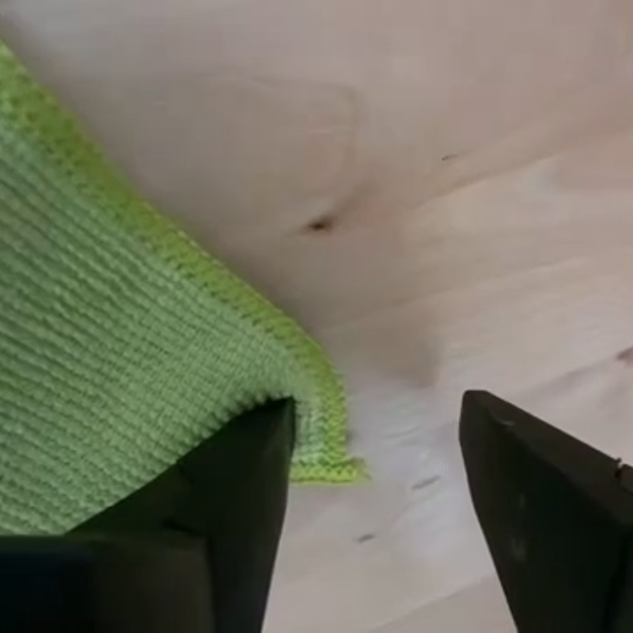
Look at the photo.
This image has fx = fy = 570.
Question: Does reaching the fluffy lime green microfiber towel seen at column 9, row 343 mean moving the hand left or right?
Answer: left

